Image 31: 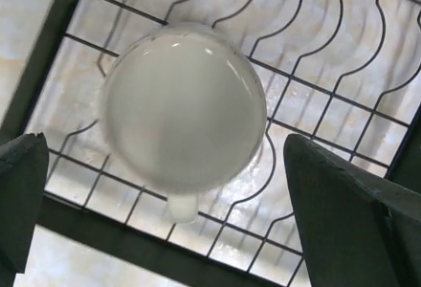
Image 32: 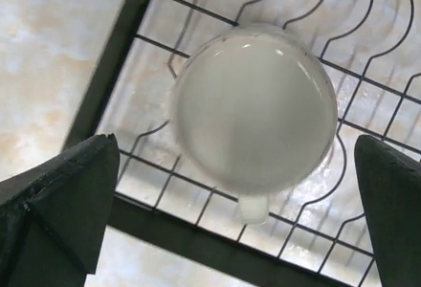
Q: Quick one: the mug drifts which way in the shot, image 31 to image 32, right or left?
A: Right.
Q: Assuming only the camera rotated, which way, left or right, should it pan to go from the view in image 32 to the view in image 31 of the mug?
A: Right.
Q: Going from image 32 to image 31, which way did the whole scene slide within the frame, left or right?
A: Left.
